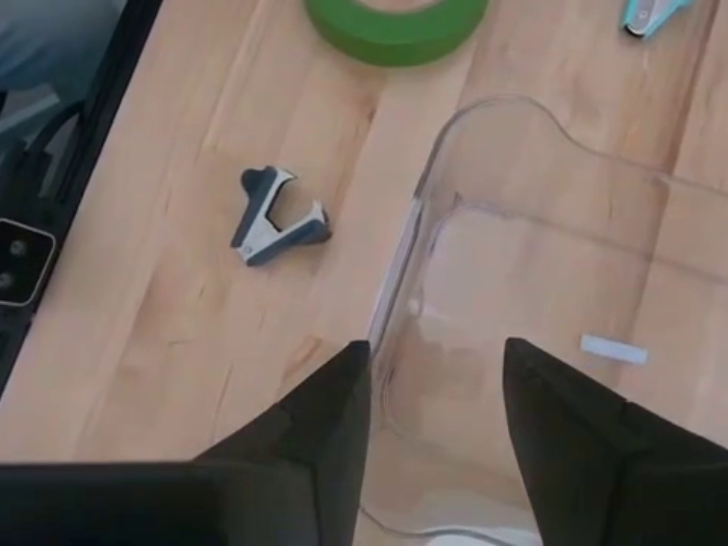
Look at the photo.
Operator: For this image, determine the depth of pixel column 390, row 223. No need to be exact. Tell me briefly.
Robot: Looks like 29 centimetres.
Operator: Give an estimate of the distance between pixel column 72, row 331 and pixel column 390, row 223. No need to be exact. Tell me briefly.
Robot: roughly 20 centimetres
Operator: What's the depth to pixel column 566, row 235? No need to be exact. Tell me briefly.
Robot: Maybe 29 centimetres.
Operator: Length of the straight line joining pixel column 495, row 241 and pixel column 560, row 287? No need to be exact. Tell me briefly.
Robot: Somewhere around 5 centimetres.
Operator: Estimate depth: pixel column 652, row 316. No need to be exact. Tell me briefly.
Robot: About 28 centimetres from the camera.
Operator: Determine whether pixel column 72, row 331 is located at a distance greater than 20 centimetres from the camera. Answer yes or no.
Robot: yes
